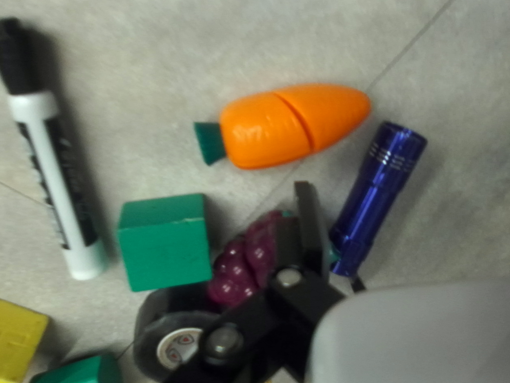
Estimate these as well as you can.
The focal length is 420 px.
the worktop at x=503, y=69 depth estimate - 21.7 cm.
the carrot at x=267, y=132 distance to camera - 17.6 cm.
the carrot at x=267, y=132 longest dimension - 7.7 cm.
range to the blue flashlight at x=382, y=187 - 21.1 cm.
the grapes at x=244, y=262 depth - 20.9 cm.
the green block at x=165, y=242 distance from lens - 19.6 cm.
